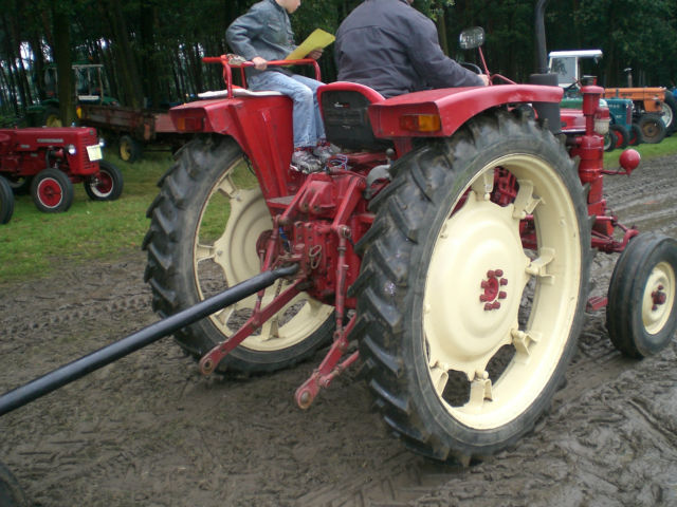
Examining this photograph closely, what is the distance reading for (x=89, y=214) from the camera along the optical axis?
938 centimetres

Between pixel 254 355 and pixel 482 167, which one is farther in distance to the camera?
pixel 254 355

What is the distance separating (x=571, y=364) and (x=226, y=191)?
2.18 m

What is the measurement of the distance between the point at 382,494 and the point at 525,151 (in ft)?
5.01

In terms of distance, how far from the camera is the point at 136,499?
8.41ft

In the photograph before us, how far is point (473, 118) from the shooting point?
257 centimetres

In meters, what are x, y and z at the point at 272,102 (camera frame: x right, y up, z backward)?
(-0.35, 0.79, -3.32)

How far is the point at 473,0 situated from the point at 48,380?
92.9ft

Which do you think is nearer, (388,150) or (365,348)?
(365,348)

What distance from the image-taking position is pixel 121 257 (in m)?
6.67

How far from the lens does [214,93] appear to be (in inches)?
134

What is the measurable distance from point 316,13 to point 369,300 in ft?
38.2

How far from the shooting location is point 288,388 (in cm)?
349

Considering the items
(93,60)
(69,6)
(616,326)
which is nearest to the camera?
(616,326)

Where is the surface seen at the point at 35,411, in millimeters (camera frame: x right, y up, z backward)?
(-1585, -827, -3316)

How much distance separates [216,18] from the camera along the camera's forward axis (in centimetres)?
1689

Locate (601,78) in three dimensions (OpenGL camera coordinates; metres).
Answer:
(11.44, 7.62, -27.59)

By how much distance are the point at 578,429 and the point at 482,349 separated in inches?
23.4

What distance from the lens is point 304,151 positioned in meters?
3.31

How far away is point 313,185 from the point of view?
299 centimetres

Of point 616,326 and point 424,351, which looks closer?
point 424,351

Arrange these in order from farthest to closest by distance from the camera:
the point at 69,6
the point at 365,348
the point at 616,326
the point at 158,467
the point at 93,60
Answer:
the point at 93,60 > the point at 69,6 > the point at 616,326 > the point at 158,467 > the point at 365,348

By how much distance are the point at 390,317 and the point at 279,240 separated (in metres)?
1.17
